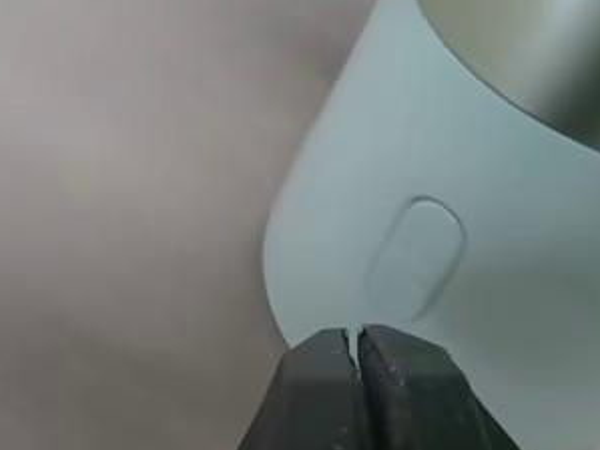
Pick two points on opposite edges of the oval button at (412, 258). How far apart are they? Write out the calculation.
Physical size ≈ 1.1 cm
Endpoints: (384, 245), (449, 277)
Size in the image = √((449 - 384)² + (277 - 245)²) = 72 px
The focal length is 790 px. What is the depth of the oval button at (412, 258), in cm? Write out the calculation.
Distance from the camera = focal length × physical size / size in the image = 790 × 1.1 / 72 = 12.1 cm
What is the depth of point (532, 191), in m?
0.107
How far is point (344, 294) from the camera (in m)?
0.132
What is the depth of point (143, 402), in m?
0.133
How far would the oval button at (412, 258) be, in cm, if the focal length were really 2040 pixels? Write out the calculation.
Distance from the camera = focal length × physical size / size in the image = 2040 × 1.1 / 72 = 31.2 cm
